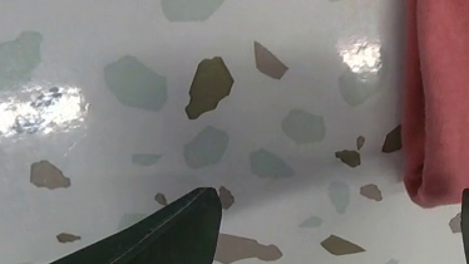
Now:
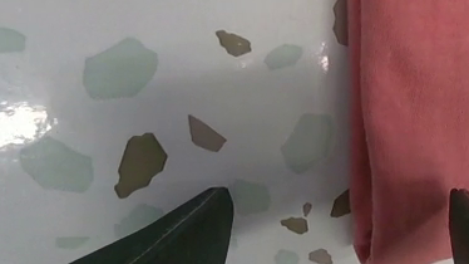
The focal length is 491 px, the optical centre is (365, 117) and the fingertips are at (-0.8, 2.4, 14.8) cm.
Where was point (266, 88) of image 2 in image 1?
[326, 19]
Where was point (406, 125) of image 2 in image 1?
[460, 55]
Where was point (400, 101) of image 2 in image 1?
[455, 31]
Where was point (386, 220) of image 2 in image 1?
[437, 151]
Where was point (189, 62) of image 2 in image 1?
out of view
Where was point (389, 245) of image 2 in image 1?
[439, 179]
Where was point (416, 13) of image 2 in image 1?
out of view
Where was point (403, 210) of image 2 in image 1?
[454, 142]
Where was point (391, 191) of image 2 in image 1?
[444, 122]
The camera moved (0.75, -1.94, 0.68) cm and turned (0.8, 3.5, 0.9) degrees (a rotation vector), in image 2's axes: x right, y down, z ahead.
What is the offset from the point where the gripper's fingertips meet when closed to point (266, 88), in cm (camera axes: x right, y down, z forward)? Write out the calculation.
Match in image 1: (326, 19)
Lens distortion: small
Without the rotation = (326, 19) rotated by (-0.8, -3.5, -0.9) degrees = (294, 26)
Parallax in y = 26 - 88 = -62 px
Pixels from centre = 26 - 117 = -91 px
Depth = (focal length * move down - pixels from centre * move ahead) / parallax = (491 * (-1.94) - (-91) * 0.68) / (-62) = (-952.54 - (-61.88)) / (-62) = -890.66 / (-62) = 14.4 cm
Right of the camera = (x - centre x) * depth / focal length = (266 - 365) * 14.4 / 491 = -2.9 cm
Down from the camera = (y - centre y) * depth / focal length = (88 - 117) * 14.4 / 491 = -0.9 cm
From the fingertips = (right, down, depth) - fingertips = (-2.9, -0.9, 14.4) - (-0.8, 2.4, 14.8) = (-2.1, -3.3, -0.4) cm
If I closed now, would that point be between the fingertips? no
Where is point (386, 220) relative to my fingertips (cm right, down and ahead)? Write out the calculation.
Match in image 1: (437, 151)
Lens distortion: small
Without the rotation = (437, 151) rotated by (-0.8, -3.5, -0.9) degrees = (407, 157)
Parallax in y = 157 - 220 = -63 px
Pixels from centre = 157 - 117 = 40 px
Depth = (focal length * move down - pixels from centre * move ahead) / parallax = (491 * (-1.94) - 40 * 0.68) / (-63) = (-952.54 - 27.2) / (-63) = -979.74 / (-63) = 15.6 cm
Right of the camera = (x - centre x) * depth / focal length = (386 - 365) * 15.6 / 491 = 0.7 cm
Down from the camera = (y - centre y) * depth / focal length = (220 - 117) * 15.6 / 491 = 3.3 cm
From the fingertips = (right, down, depth) - fingertips = (0.7, 3.3, 15.6) - (-0.8, 2.4, 14.8) = (1.5, 0.9, 0.8) cm
If I closed now, would that point be between the fingertips? maybe
